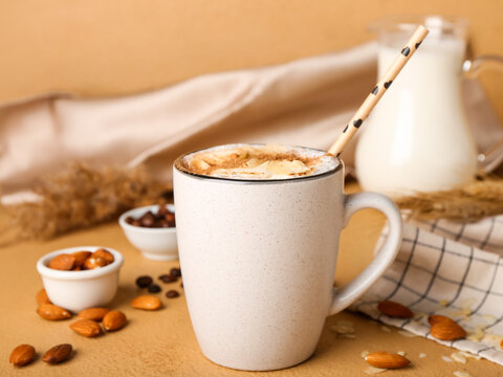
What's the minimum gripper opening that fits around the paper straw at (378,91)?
around 7 mm
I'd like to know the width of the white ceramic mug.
around 124 mm
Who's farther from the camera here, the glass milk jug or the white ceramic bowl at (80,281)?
the glass milk jug
